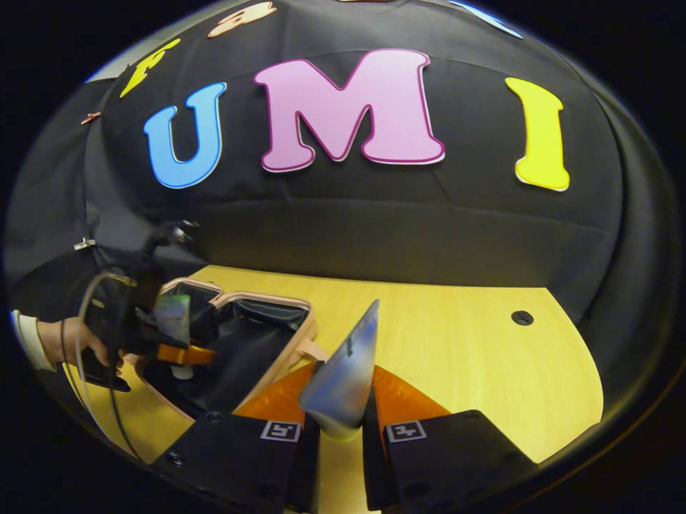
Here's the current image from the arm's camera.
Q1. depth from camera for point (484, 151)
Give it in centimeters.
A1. 33.4

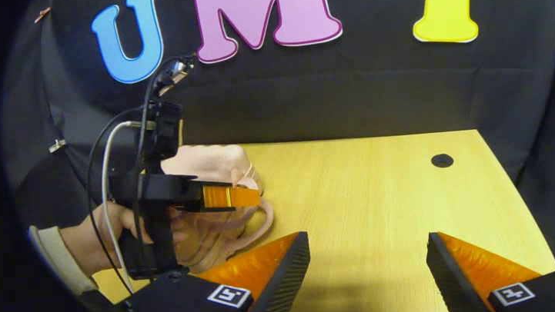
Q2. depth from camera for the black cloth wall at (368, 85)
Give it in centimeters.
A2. 53.0

